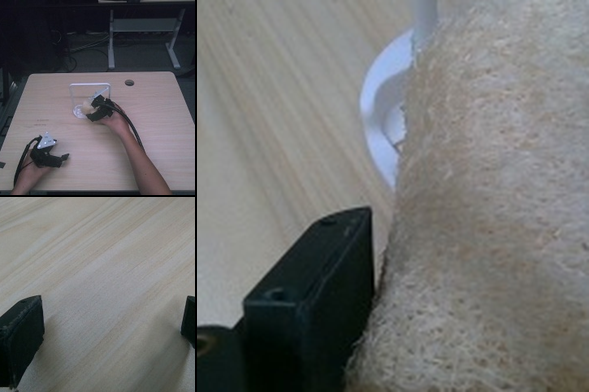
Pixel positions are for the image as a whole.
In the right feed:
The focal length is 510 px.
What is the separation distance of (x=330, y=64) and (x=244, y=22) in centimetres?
3.8

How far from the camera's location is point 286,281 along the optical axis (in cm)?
7.4

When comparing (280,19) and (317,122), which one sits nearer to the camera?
(317,122)

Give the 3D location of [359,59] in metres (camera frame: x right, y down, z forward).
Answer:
(-0.011, -0.047, 0.182)

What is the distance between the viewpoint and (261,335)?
0.228 feet

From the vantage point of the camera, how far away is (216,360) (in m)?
0.065

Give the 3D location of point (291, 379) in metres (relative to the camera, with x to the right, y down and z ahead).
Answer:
(-0.013, 0.024, 0.070)

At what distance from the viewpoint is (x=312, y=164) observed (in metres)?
0.165

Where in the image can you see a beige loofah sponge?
(545,241)

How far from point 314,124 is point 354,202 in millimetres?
31

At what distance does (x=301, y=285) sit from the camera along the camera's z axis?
0.072m

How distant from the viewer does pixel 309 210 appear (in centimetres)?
15.8

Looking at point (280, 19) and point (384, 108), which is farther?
point (280, 19)

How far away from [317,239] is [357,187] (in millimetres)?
74

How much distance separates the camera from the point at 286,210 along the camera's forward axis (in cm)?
15.9

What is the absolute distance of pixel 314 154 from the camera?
0.166 meters
